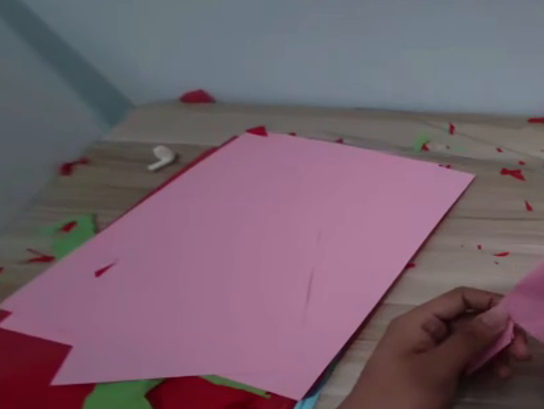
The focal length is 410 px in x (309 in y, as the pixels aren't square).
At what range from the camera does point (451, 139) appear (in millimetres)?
437

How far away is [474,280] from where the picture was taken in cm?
28.5

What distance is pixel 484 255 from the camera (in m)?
0.303

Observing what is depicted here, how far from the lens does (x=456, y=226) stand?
1.120 ft

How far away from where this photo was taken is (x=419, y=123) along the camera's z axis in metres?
0.472

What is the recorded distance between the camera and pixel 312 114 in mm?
545

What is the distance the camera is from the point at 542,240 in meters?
0.293

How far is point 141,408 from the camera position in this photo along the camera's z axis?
295 mm

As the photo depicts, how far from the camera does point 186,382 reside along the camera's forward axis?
0.293 metres
